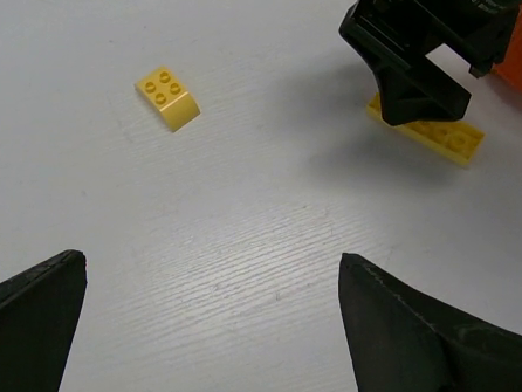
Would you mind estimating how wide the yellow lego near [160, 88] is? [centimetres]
3.0 centimetres.
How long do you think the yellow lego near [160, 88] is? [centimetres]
5.6 centimetres.
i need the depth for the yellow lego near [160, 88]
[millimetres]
415 millimetres.
